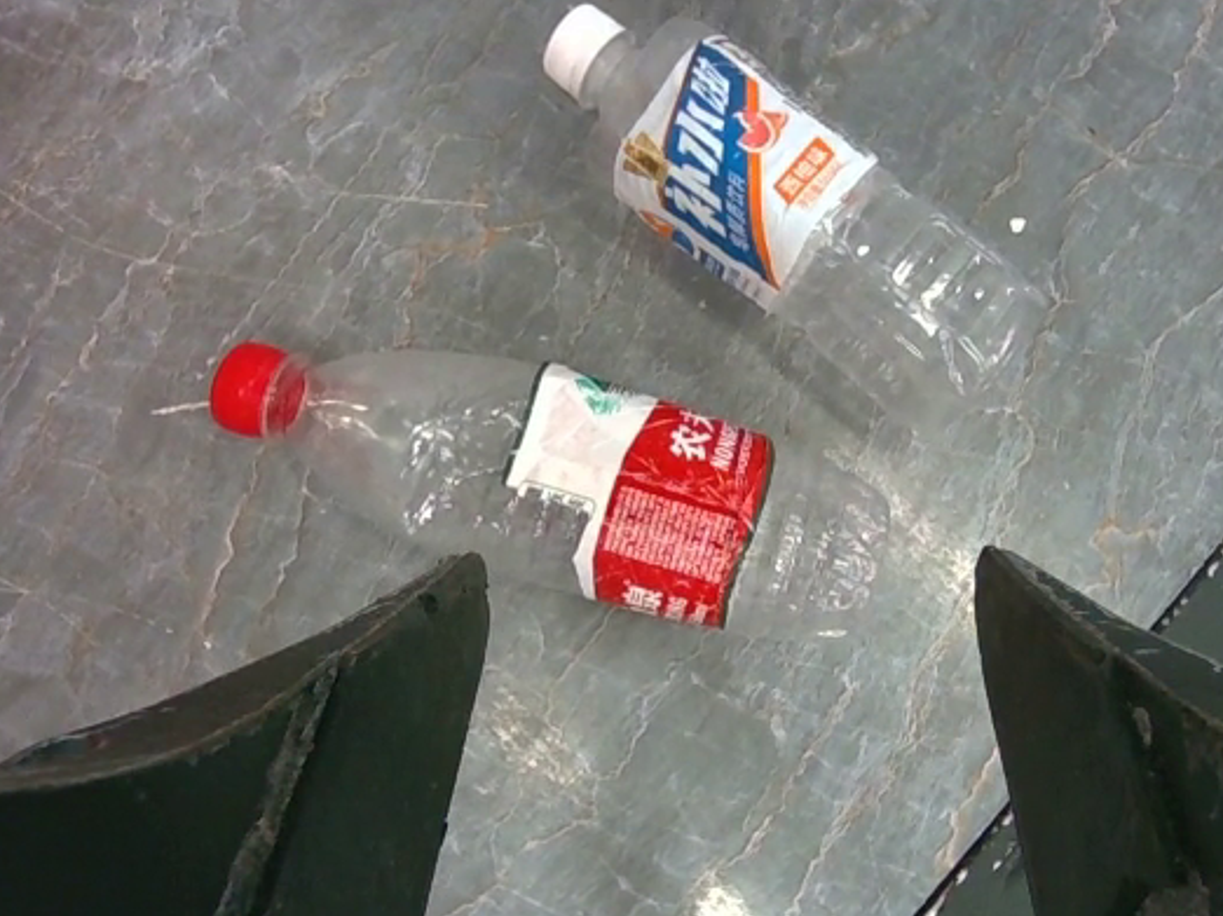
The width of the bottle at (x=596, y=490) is 7.4 centimetres.
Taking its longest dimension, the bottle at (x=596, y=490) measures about 22.3 centimetres.
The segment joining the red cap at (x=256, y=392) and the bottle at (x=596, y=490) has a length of 11.6 centimetres.
